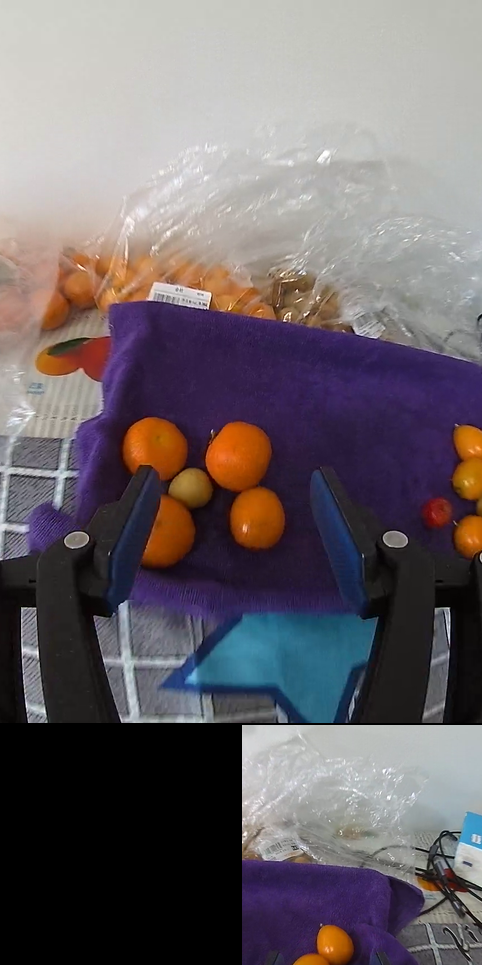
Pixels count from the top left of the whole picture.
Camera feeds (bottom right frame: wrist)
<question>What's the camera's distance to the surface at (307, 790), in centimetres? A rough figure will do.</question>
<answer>The surface at (307, 790) sits about 30 cm away.</answer>
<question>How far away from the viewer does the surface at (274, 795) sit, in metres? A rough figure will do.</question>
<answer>I'd say 0.31 m.</answer>
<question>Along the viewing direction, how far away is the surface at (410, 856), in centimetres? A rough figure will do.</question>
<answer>31 cm.</answer>
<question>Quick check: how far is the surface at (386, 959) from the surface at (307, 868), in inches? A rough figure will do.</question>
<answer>My estimate is 7 in.</answer>
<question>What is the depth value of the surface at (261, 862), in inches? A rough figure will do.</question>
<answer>Estimated at 10 in.</answer>
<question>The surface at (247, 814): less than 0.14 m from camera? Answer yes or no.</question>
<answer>No.</answer>
